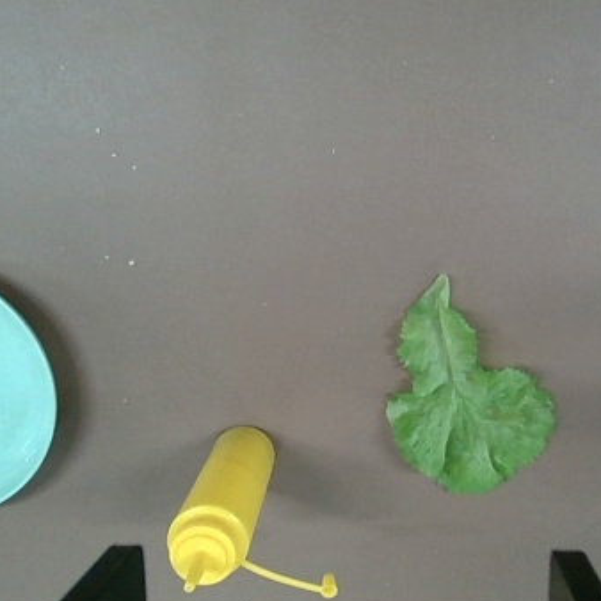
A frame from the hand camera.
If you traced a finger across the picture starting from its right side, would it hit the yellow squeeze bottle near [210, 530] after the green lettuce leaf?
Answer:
yes
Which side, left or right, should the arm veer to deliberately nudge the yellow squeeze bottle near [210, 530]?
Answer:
left
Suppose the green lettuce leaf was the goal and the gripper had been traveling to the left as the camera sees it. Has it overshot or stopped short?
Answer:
overshot
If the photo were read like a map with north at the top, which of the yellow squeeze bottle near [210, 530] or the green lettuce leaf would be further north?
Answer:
the green lettuce leaf
